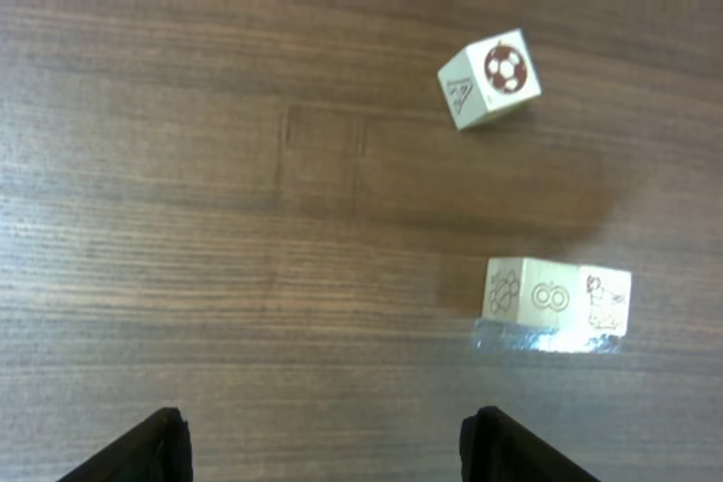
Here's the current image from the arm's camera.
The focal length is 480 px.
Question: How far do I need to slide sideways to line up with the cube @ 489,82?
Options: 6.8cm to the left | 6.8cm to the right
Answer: 6.8cm to the right

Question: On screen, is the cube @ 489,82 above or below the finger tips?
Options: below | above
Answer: above

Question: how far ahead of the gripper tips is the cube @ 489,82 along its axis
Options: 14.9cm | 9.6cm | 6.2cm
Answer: 14.9cm

